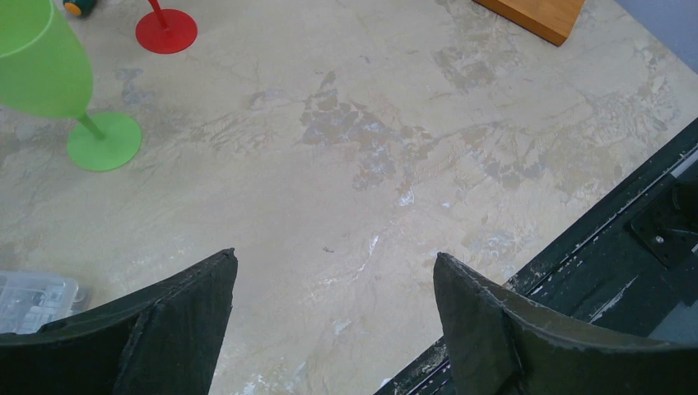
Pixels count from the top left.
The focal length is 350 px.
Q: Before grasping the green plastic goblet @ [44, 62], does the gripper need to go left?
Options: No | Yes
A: Yes
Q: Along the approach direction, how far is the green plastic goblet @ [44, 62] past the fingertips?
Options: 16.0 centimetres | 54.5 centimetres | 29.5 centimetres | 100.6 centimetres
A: 16.0 centimetres
